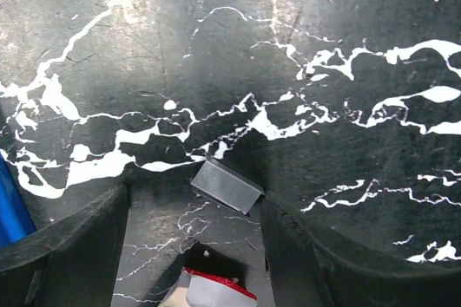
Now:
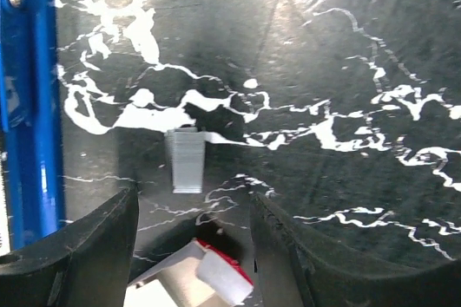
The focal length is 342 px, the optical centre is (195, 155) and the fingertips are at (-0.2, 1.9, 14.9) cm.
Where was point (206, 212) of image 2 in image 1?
[184, 239]
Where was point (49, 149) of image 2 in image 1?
[16, 225]
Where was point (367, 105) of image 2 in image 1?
[294, 83]
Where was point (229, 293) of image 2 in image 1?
out of view
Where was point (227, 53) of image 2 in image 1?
[135, 86]
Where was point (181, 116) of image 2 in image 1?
[120, 157]
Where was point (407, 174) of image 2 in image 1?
[372, 136]
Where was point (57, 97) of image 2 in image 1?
[11, 177]
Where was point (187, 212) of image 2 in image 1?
[167, 244]
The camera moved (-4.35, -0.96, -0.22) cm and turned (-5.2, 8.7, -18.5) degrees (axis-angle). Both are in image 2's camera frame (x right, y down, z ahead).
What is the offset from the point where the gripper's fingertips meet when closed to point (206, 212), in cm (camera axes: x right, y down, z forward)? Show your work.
In image 1: (184, 239)
Lens distortion: small
Without the rotation = (184, 239) rotated by (5.2, -8.7, 18.5) degrees = (111, 192)
Disparity in x = 111 - 206 = -95 px
Pixels from centre = 111 - 195 = -84 px
Depth = (focal length × move right - pixels from centre × move ahead) / disparity = (342 × (-4.35) - (-84) × (-0.22)) / (-95) = (-1487.7 - 18.48) / (-95) = -1506.18 / (-95) = 15.9 cm
Right of the camera = (x - centre x) × depth / focal length = (206 - 195) × 15.9 / 342 = 0.5 cm
Down from the camera = (y - centre y) × depth / focal length = (212 - 155) × 15.9 / 342 = 2.7 cm
Offset = (right, down, depth) - fingertips = (0.5, 2.7, 15.9) - (-0.2, 1.9, 14.9) = (0.7, 0.8, 1.0) cm
Between the fingers? maybe
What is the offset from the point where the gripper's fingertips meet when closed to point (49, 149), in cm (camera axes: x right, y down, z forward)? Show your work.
In image 1: (16, 225)
Lens distortion: small
Without the rotation = (16, 225) rotated by (5.2, -8.7, 18.5) degrees = (-64, 125)
Disparity in x = -64 - 49 = -113 px
Pixels from centre = -64 - 195 = -259 px
Depth = (focal length × move right - pixels from centre × move ahead) / disparity = (342 × (-4.35) - (-259) × (-0.22)) / (-113) = (-1487.7 - 56.98) / (-113) = -1544.68 / (-113) = 13.7 cm
Right of the camera = (x - centre x) × depth / focal length = (49 - 195) × 13.7 / 342 = -5.8 cm
Down from the camera = (y - centre y) × depth / focal length = (149 - 155) × 13.7 / 342 = -0.2 cm
Offset = (right, down, depth) - fingertips = (-5.8, -0.2, 13.7) - (-0.2, 1.9, 14.9) = (-5.6, -2.1, -1.2) cm
Between the fingers? no
